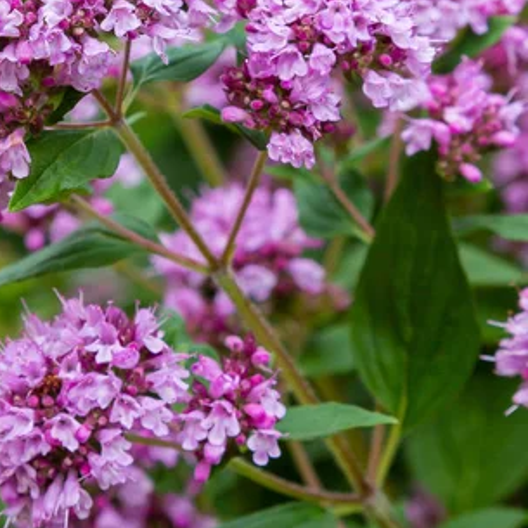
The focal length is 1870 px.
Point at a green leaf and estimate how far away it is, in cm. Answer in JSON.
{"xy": [414, 303], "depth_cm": 23.0}
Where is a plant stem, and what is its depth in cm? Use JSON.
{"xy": [303, 395], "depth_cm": 22.1}
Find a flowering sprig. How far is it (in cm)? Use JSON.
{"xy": [321, 47], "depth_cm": 20.1}
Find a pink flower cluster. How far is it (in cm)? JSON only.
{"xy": [37, 23], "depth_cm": 19.5}
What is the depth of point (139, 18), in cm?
19.9
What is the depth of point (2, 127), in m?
0.199
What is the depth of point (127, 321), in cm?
21.1
